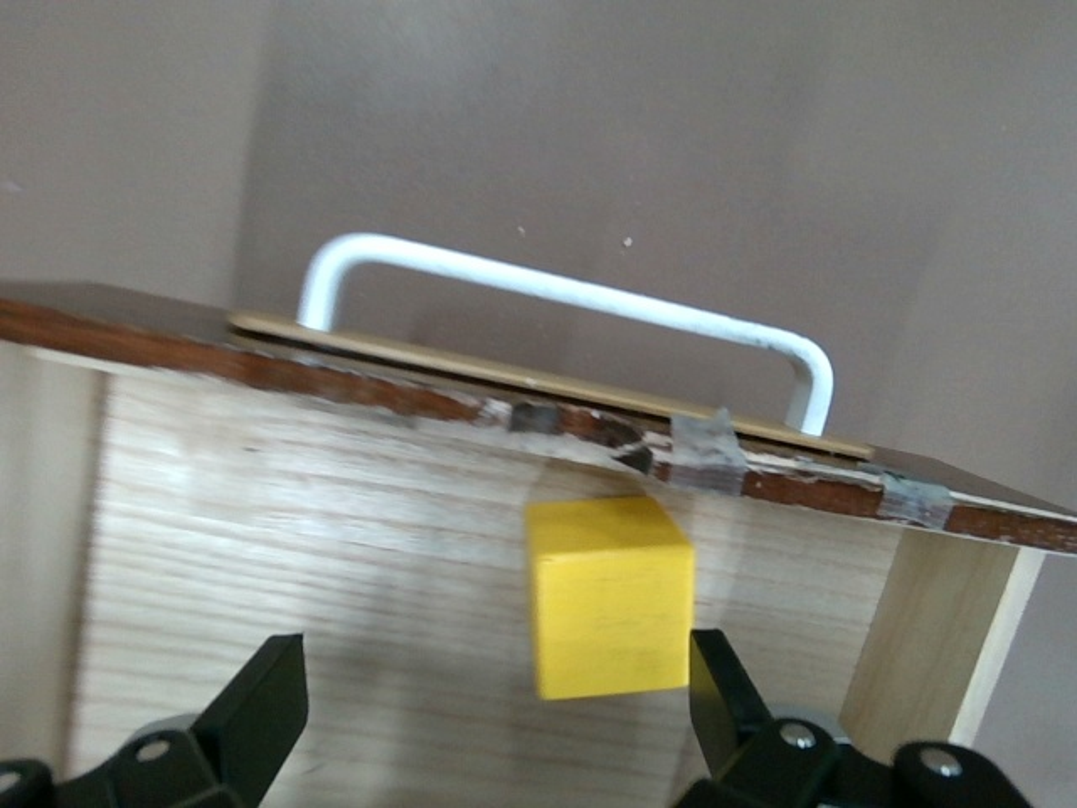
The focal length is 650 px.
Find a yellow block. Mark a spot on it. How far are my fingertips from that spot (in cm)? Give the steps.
Where the fingertips would meet: pixel (499, 643), depth: about 16.4 cm
Yellow block: pixel (611, 559), depth: about 18.3 cm
Ahead = object depth - fingertip depth = 18.3 - 16.4 = 1.9 cm
Right of the fingertips: about 3.0 cm
Down from the fingertips: about -1.7 cm
Total distance = sqrt(ahead^2 + right^2 + down^2) = sqrt(1.9^2 + 3.0^2 + (-1.7)^2) = 3.9 cm
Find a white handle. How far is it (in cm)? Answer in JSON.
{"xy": [342, 253], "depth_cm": 18.4}
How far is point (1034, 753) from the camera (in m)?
0.428
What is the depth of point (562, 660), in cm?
18.7
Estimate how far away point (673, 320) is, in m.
0.197
